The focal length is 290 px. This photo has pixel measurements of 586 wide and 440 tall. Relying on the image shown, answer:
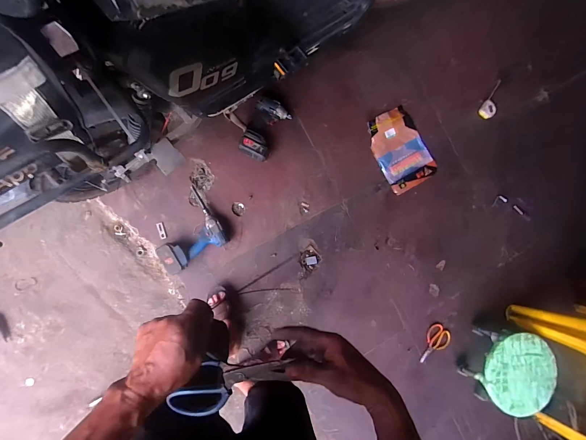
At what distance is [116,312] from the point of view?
1.10 meters

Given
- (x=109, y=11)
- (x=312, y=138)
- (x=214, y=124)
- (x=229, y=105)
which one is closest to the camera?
(x=109, y=11)

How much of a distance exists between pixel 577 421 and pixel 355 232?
1.08m

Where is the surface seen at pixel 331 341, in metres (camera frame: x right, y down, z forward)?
(0.050, 0.159, 0.374)

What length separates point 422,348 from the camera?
3.814ft

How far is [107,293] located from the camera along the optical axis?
1.10m

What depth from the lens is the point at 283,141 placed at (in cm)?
115.0

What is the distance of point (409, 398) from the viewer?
3.666 feet

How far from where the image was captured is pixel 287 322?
1.11 metres

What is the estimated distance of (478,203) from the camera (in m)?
1.21

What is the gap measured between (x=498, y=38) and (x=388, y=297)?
3.685 ft

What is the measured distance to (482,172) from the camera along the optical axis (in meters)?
1.19

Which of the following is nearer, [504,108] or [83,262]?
[83,262]

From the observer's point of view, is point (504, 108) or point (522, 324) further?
point (504, 108)

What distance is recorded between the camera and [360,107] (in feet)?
3.96

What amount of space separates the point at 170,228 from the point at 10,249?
0.61 metres

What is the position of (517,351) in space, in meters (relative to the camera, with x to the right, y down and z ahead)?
(0.803, 0.469, 1.022)

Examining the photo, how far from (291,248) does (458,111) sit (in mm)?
997

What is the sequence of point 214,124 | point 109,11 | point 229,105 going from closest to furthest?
point 109,11 < point 229,105 < point 214,124

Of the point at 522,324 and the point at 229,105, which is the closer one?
the point at 229,105

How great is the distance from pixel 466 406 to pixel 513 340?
1.101 ft

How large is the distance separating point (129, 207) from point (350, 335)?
0.98 metres

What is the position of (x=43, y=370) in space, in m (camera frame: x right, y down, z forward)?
(-0.952, 0.575, 1.091)
